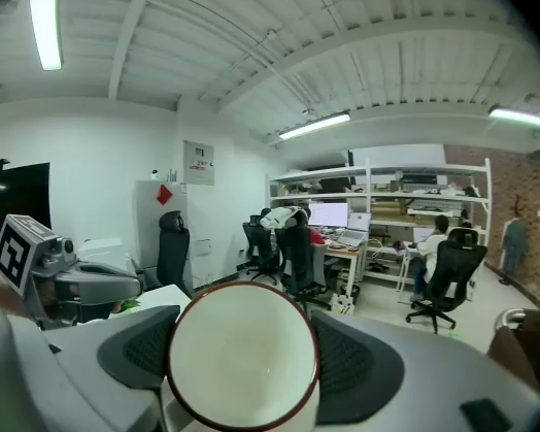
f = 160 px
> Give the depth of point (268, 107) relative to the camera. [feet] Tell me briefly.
Approximately 7.6 ft.
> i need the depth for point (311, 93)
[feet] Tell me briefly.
About 6.4 ft from the camera.
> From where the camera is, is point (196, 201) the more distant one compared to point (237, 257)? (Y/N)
N
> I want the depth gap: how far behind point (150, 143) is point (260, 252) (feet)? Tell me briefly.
Close to 2.4 ft.
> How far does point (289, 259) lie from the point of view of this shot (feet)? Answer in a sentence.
The camera is 5.1 ft from point (289, 259).
